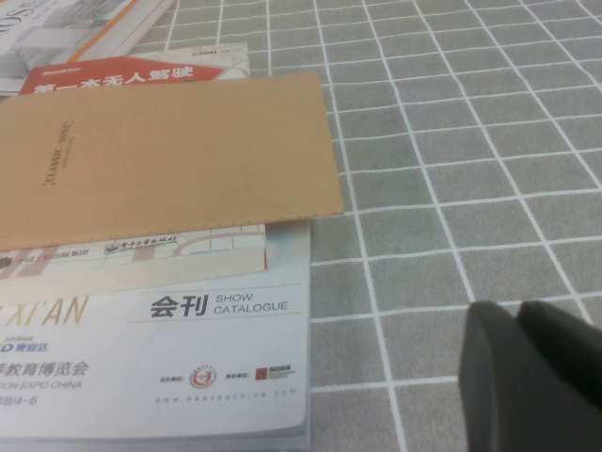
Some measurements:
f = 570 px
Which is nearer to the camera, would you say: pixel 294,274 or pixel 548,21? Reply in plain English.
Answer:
Pixel 294,274, it seems.
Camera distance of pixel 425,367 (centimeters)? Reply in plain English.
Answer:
Looks like 24.4 cm.
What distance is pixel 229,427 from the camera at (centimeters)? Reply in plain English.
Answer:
21.8 cm, roughly.
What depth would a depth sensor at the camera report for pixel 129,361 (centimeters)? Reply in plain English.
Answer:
24.3 cm or so.
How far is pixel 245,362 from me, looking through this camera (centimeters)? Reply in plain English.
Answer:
23.7 cm from the camera.
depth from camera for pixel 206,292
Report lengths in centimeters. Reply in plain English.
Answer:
Looks like 26.6 cm.
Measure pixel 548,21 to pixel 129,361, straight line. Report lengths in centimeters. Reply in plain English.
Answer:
That's roughly 41.4 cm.
